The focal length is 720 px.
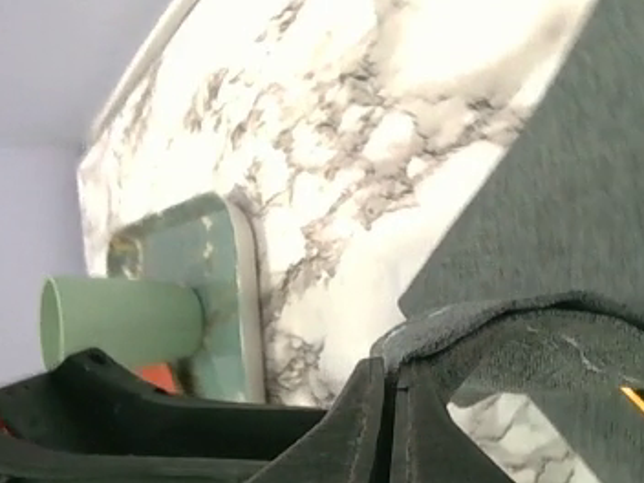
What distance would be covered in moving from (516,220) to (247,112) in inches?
11.13

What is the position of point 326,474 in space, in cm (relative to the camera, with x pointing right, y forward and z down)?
(0.1, 8.7, 2.8)

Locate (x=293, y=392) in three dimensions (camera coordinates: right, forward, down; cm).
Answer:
(-1.8, 47.1, 9.8)

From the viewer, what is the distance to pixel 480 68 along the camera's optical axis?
1.051ft

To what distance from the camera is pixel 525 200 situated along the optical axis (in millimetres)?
282

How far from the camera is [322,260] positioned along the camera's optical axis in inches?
17.26

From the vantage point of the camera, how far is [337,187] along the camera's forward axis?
0.423 meters

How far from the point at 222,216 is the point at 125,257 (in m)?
0.232

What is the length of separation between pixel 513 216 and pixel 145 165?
48.9 cm

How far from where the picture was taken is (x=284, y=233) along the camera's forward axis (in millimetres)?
479

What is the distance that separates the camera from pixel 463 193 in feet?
1.083

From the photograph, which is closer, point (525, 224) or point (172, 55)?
point (525, 224)

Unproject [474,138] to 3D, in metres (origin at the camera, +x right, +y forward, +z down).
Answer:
(0.070, 0.324, -0.047)

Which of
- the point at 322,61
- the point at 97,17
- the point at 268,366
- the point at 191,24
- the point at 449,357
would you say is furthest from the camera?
the point at 97,17

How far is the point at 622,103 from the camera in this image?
0.834 ft

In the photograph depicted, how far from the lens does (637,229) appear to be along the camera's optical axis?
24.7 cm

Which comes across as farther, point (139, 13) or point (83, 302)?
point (139, 13)

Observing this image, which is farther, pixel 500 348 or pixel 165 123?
pixel 165 123

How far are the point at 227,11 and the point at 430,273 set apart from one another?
32.0 centimetres

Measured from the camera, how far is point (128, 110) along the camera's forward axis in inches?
29.29

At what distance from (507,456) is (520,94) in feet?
0.518

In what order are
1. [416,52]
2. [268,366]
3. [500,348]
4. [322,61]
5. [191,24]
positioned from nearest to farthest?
[500,348]
[416,52]
[322,61]
[268,366]
[191,24]

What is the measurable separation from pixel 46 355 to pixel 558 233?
0.428 metres
